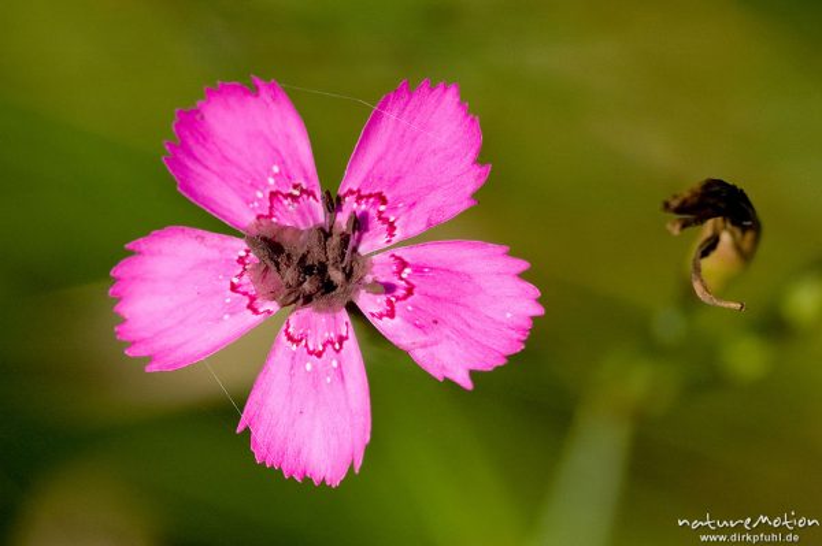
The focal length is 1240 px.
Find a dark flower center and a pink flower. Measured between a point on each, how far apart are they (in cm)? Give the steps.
Dark flower center: at (307, 260), depth: about 5.1 cm
Pink flower: at (321, 264), depth: about 5.1 cm
Offset across the image: about 0.1 cm
Depth offset = 5.1 - 5.1 = 0.0 cm
Total distance = sqrt(offset across the image^2 + depth offset^2) = sqrt(0.1^2 + 0.0^2) = 0.1 cm
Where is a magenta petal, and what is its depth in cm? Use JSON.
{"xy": [452, 305], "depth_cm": 5.0}
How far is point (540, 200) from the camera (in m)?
0.071
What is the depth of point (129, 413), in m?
0.067
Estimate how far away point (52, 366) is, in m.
0.067
